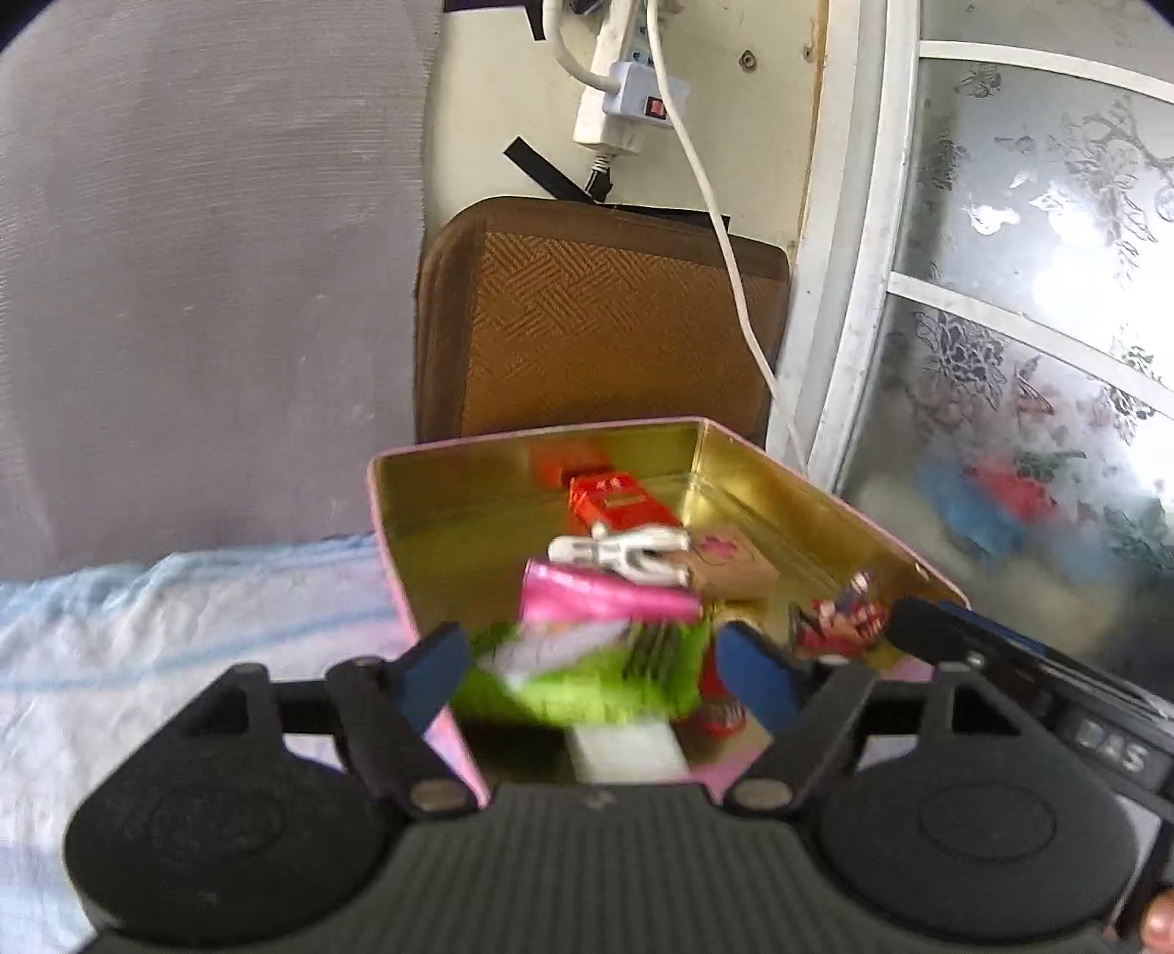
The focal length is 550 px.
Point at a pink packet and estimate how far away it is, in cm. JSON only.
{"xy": [556, 594], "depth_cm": 28.7}
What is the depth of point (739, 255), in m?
0.44
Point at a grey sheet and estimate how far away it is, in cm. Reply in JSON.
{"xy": [213, 190], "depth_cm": 23.4}
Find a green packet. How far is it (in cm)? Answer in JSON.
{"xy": [548, 674], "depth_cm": 23.0}
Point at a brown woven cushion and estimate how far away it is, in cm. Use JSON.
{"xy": [552, 312], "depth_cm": 37.9}
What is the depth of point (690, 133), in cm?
38.2
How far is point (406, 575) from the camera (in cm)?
35.1
